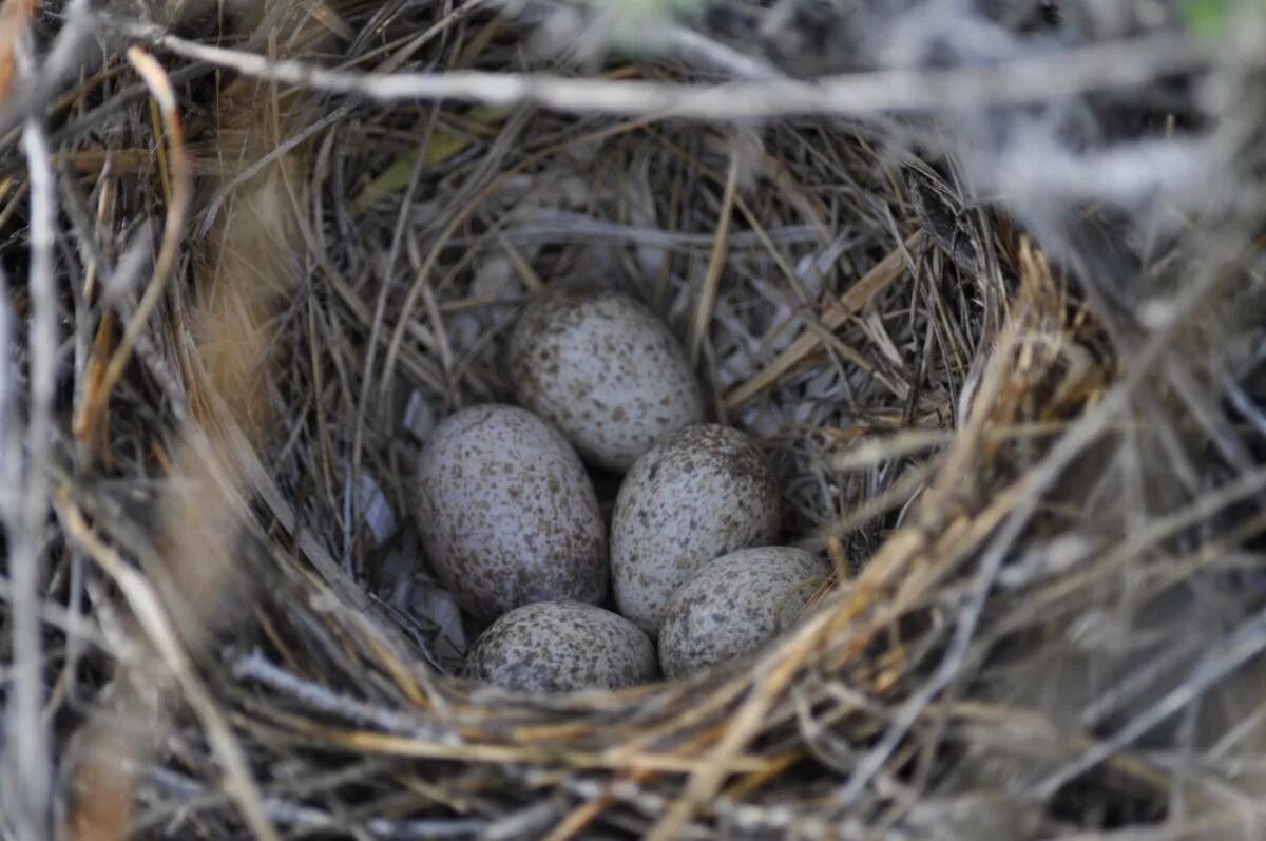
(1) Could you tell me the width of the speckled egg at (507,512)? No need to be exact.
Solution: roughly 2 centimetres
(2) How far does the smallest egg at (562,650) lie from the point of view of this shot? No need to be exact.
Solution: roughly 18 centimetres
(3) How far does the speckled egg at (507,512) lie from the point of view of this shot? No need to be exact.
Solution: roughly 20 centimetres
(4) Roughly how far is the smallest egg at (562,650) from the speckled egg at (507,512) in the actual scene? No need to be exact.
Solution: roughly 2 centimetres
